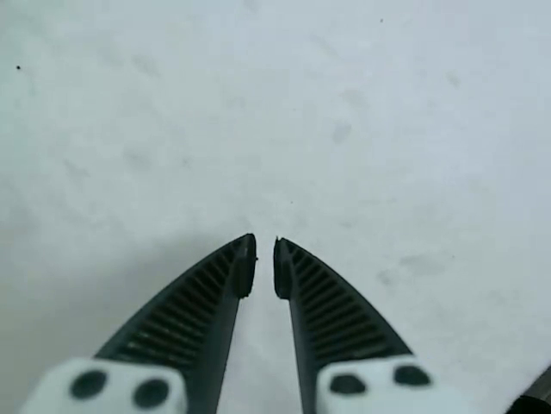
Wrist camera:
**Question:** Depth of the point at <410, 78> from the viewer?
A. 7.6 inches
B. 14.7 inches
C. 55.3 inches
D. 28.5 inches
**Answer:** A

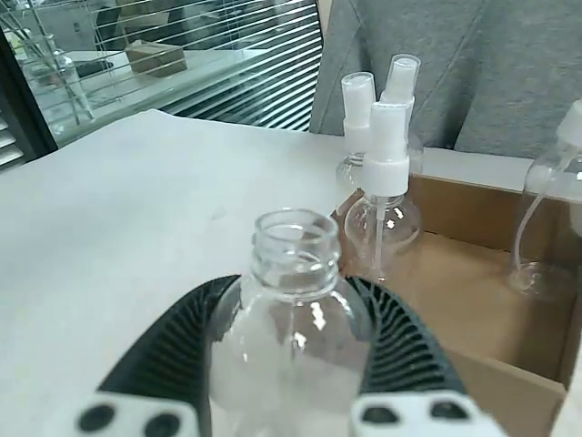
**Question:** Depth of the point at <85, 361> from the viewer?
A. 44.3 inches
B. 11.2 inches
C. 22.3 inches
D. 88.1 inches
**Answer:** B

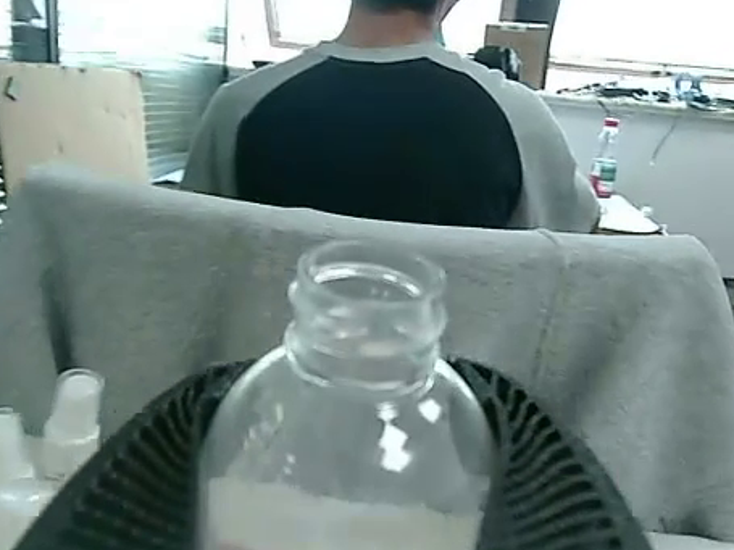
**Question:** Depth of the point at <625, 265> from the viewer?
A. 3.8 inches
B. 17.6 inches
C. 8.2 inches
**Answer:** B

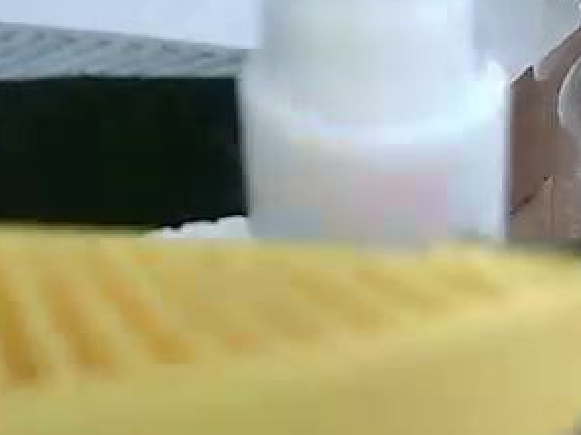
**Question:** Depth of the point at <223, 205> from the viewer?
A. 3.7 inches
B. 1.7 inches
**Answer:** A

